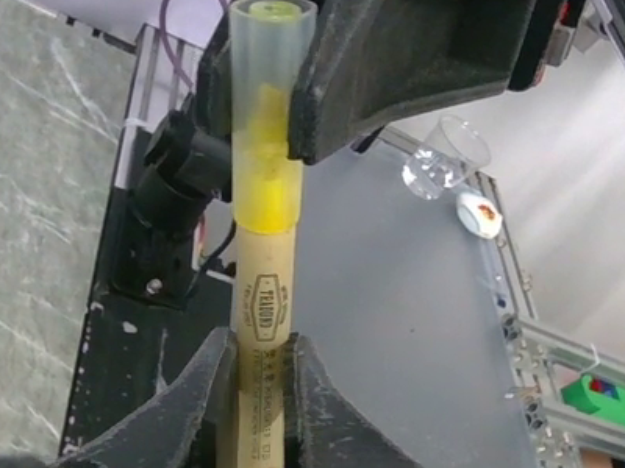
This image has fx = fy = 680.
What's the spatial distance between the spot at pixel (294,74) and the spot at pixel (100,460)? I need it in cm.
I'd say 6.4 cm.
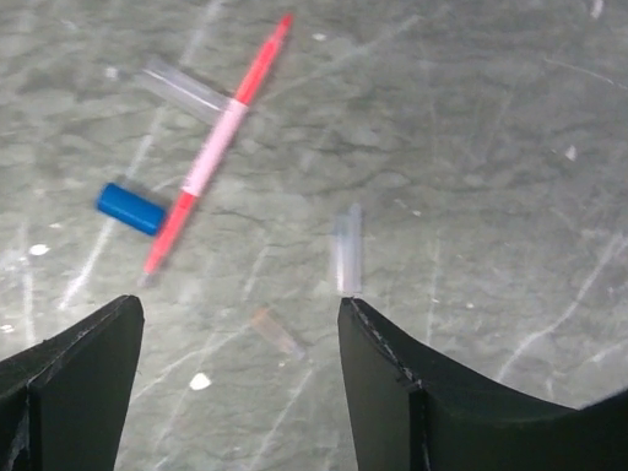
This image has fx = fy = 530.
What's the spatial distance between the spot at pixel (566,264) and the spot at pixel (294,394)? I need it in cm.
I'd say 15.3 cm.
